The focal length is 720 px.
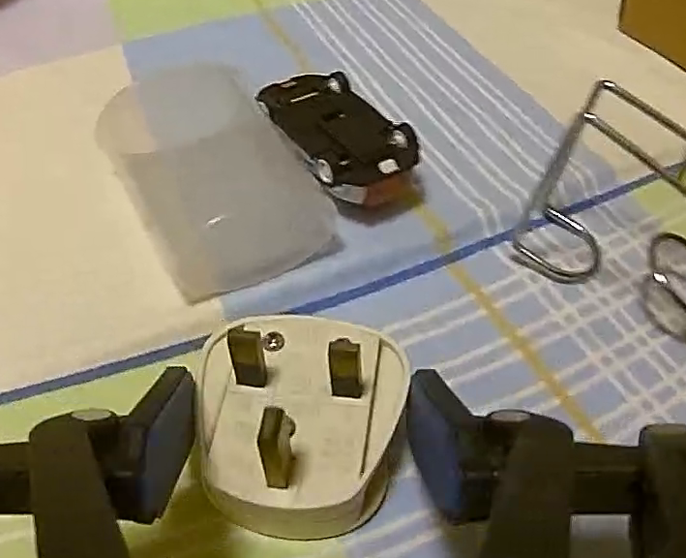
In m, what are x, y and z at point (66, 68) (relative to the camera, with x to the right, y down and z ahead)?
(-0.121, -0.091, 0.291)

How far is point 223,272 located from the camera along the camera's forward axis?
8.31 inches

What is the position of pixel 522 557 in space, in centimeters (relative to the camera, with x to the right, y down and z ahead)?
(1.9, 2.9, 7.1)

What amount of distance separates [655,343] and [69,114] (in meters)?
0.227

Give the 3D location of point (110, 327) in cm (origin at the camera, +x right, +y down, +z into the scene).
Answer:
(-6.5, 1.4, 19.7)

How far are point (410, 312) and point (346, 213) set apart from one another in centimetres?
4.4

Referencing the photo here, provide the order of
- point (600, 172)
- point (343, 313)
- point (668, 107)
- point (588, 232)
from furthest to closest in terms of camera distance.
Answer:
1. point (668, 107)
2. point (600, 172)
3. point (588, 232)
4. point (343, 313)

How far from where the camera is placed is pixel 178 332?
19.7 cm

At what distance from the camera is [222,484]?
0.143m

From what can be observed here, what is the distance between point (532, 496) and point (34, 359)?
0.150 meters

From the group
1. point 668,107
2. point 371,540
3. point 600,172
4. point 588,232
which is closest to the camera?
point 371,540

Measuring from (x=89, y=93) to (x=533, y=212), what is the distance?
0.594ft

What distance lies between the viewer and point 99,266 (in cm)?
21.3

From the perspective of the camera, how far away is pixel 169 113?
0.267m

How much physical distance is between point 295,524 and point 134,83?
20.4 cm

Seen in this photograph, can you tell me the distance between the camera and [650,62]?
0.304 meters

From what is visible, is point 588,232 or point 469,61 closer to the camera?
point 588,232

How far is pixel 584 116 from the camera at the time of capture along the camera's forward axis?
0.871 feet

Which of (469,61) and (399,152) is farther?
(469,61)

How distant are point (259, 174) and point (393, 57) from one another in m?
0.096

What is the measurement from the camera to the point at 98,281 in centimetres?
20.9

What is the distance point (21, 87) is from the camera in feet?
0.921
